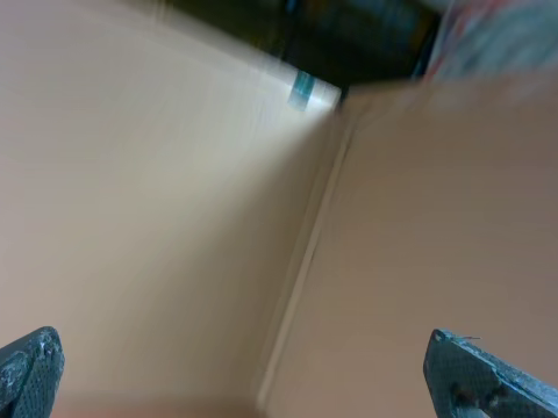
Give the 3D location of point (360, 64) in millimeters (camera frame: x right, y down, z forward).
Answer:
(645, -1155, 3067)

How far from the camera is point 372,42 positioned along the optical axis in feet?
10.097

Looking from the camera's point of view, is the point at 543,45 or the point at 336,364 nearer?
the point at 336,364

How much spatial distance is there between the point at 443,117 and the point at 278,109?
32.4 centimetres

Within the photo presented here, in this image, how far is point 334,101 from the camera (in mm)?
898

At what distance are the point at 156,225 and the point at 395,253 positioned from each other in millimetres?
463

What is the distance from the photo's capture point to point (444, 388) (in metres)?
0.090

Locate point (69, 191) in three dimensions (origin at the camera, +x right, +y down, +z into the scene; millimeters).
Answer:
(-374, -32, 639)

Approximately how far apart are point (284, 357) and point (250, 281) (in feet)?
0.680

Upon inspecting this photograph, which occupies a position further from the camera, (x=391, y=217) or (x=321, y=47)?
(x=321, y=47)

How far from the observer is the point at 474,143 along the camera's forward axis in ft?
2.115

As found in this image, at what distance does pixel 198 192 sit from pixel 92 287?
0.907 feet

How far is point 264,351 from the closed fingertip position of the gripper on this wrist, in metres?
0.900

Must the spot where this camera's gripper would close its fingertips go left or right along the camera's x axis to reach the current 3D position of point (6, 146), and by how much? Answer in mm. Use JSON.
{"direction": "left", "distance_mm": 438}

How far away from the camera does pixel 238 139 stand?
31.11 inches

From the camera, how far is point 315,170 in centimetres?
90.8

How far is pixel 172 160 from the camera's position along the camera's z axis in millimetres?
725

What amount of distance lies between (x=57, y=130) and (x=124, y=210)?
0.601 feet

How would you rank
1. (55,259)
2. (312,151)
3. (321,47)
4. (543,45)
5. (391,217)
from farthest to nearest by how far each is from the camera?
(321,47)
(543,45)
(312,151)
(391,217)
(55,259)

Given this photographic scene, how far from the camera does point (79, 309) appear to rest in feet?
2.254

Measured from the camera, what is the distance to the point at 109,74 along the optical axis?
635 millimetres

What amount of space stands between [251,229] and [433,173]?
38.3cm

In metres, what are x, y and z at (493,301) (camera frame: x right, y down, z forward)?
(0.306, 0.133, 0.569)

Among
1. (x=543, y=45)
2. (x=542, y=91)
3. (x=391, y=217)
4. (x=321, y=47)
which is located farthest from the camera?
(x=321, y=47)

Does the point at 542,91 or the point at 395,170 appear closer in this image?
the point at 542,91

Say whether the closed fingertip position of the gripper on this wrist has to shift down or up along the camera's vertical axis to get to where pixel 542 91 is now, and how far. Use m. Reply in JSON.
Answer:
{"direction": "up", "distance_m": 0.206}

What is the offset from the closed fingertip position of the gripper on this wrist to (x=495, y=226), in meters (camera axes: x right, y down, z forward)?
(0.330, -0.008, 0.496)
